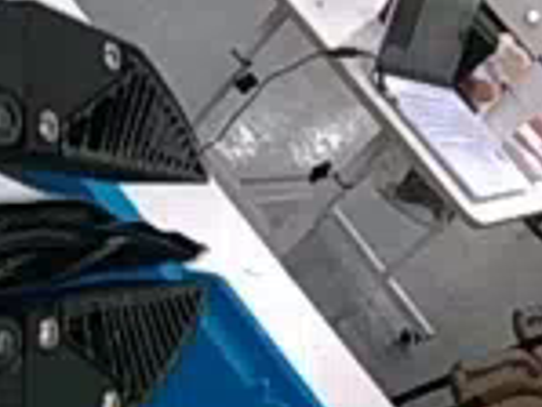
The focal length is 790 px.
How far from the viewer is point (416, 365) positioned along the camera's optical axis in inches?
87.68

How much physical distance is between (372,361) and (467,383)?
0.759 m

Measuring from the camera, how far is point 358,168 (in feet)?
4.029

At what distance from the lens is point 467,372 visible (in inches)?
53.19

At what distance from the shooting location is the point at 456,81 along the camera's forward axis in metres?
1.493

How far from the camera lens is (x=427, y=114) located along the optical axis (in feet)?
3.915

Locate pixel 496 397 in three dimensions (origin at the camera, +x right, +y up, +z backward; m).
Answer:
(0.346, -0.303, -1.175)

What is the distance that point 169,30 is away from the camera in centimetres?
271.5

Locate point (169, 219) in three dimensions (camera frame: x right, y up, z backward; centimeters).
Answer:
(-5.0, -0.9, -43.7)

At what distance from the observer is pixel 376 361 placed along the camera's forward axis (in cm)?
209.0

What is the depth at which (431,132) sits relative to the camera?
44.79 inches

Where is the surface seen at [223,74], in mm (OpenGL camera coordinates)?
(-141, 433, -2777)

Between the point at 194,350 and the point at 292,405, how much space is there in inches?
1.48

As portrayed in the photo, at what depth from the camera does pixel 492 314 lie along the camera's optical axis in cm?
299.5
